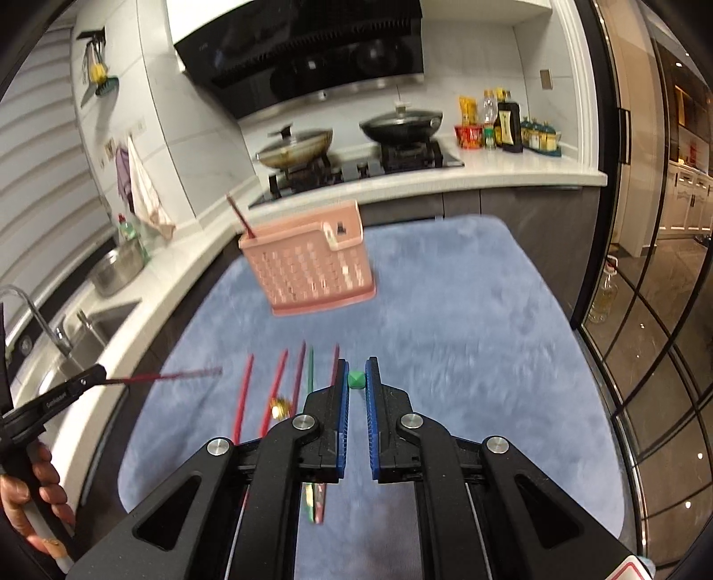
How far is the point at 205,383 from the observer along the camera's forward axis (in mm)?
383

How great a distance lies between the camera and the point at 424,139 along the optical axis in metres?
0.869

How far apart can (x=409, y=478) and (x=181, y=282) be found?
0.698 metres

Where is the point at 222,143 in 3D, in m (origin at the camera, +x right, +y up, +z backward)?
(-0.600, 0.693, -0.974)

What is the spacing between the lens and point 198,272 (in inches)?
25.69

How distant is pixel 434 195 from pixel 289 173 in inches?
23.53

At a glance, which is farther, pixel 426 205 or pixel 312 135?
pixel 312 135

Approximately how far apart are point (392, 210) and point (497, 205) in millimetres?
333

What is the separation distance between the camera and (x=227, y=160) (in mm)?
1015

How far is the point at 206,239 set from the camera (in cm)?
76.1

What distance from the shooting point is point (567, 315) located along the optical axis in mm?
1009

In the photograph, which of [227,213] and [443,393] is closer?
[443,393]

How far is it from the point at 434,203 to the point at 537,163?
0.443m

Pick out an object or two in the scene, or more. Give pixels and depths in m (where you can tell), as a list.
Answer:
- green chopstick (357, 379)
- small gold spoon (281, 406): 0.313 m
- pink slotted basket (312, 268): 0.409 m
- dark red chopstick (170, 377): 0.400 m

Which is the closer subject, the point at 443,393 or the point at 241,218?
the point at 443,393

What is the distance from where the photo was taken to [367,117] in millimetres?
1079

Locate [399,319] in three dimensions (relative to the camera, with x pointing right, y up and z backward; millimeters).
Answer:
(60, -29, -399)

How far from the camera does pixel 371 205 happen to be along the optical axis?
0.781 metres
